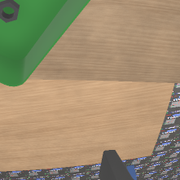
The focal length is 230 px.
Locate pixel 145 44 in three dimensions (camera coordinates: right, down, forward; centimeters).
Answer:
(8.8, -6.9, 35.6)

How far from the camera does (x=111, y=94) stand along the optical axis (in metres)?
0.42

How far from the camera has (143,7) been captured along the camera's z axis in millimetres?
310

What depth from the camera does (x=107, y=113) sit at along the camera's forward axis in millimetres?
459

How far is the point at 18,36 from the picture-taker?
1.014ft

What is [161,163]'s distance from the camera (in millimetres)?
2362

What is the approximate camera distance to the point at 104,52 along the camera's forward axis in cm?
35.6

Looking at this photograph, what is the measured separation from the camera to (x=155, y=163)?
233.4 cm

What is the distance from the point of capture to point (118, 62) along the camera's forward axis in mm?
373

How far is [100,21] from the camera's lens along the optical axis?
0.32 meters
